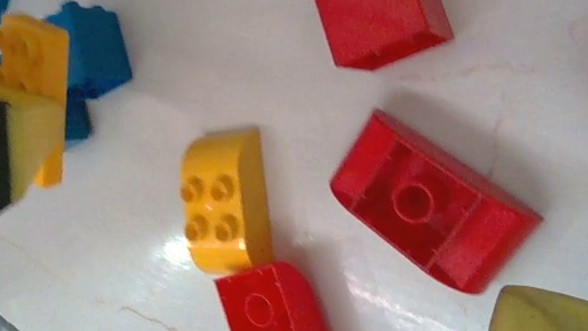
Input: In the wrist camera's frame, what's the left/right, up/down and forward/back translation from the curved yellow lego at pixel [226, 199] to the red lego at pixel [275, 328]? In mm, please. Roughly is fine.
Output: right 19 millimetres; down 47 millimetres; back 13 millimetres
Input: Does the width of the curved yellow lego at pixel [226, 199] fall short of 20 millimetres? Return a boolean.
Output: false
